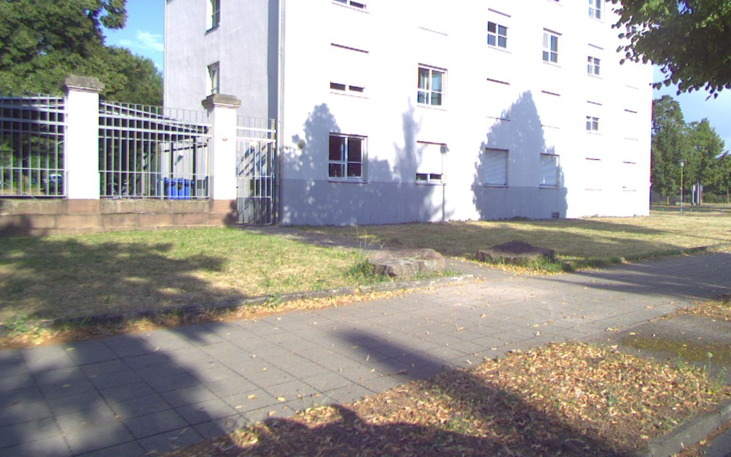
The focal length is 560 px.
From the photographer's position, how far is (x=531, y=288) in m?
7.74

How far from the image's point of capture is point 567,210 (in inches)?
1014

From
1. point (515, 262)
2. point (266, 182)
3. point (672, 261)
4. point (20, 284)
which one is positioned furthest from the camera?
point (266, 182)

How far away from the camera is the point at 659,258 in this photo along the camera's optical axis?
11652mm

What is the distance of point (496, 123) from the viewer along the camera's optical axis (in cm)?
2231

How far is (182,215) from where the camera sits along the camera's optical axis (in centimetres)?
1475

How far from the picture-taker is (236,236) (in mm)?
12528

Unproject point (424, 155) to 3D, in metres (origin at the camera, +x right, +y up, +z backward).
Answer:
(2.15, 2.56, -20.16)

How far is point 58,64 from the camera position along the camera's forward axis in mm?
27509

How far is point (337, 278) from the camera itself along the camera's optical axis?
816cm

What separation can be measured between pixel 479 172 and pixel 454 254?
10876 millimetres

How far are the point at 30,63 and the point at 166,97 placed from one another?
8.51 meters

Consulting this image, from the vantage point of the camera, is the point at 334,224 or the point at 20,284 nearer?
the point at 20,284

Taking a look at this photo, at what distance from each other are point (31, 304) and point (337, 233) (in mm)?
9016

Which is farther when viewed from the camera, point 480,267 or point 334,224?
point 334,224

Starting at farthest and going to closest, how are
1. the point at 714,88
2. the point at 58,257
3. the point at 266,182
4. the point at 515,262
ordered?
the point at 266,182 → the point at 515,262 → the point at 58,257 → the point at 714,88

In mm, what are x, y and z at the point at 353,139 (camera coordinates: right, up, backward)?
(-383, 2842, -18521)

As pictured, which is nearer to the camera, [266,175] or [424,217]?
[266,175]

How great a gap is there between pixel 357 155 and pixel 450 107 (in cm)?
457

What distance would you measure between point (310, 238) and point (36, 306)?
7576 millimetres

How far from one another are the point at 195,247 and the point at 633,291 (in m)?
7.71

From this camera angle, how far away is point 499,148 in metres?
22.7

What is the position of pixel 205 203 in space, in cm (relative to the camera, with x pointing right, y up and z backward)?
(-426, 63, -1512)
